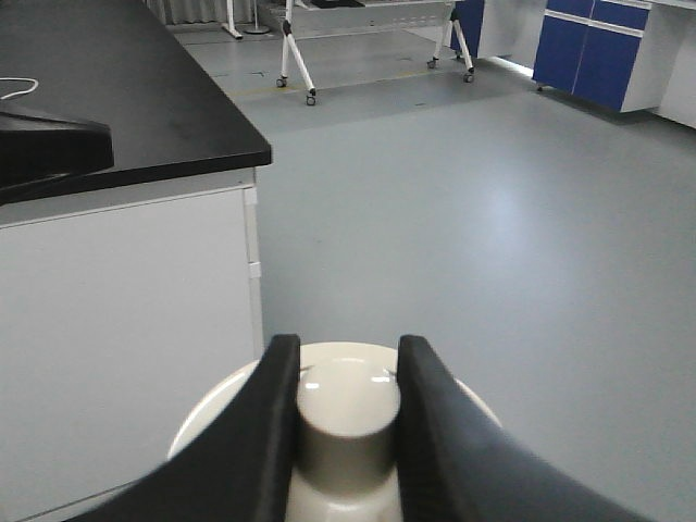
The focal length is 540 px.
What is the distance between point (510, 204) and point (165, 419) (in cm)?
181.0

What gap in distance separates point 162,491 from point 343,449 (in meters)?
0.04

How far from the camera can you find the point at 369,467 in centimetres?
9.7

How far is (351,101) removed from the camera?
3.60 m

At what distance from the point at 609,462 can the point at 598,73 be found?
2736 mm

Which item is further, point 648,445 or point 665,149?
point 665,149

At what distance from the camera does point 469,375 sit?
1.52 metres

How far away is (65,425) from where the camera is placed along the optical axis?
940mm

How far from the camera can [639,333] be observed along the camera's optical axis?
5.583 ft

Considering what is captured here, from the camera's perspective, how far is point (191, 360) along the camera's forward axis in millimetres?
989

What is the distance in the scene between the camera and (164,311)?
0.91m

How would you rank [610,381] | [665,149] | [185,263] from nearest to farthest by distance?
[185,263] < [610,381] < [665,149]

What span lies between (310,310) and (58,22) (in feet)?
3.70

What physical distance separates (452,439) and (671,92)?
387.2 cm

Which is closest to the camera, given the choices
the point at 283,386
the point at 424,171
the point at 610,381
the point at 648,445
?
the point at 283,386

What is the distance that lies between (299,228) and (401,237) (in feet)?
1.36

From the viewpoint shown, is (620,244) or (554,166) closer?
(620,244)

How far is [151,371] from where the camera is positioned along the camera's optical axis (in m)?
0.96

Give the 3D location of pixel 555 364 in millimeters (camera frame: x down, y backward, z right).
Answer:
(348, -1568, 594)

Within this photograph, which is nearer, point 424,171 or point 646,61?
point 424,171

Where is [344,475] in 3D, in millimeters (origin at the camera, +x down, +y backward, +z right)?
(41, -96, -1)

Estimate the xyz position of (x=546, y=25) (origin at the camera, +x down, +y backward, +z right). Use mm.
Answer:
(-1448, -3618, 1310)

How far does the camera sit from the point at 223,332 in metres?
0.99
